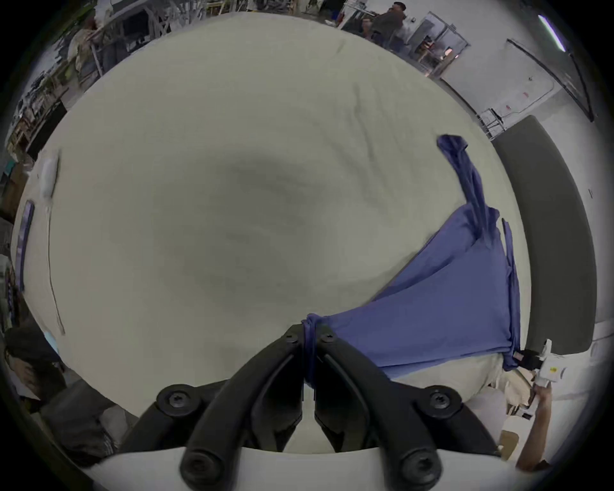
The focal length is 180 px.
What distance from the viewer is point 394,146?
0.244 metres
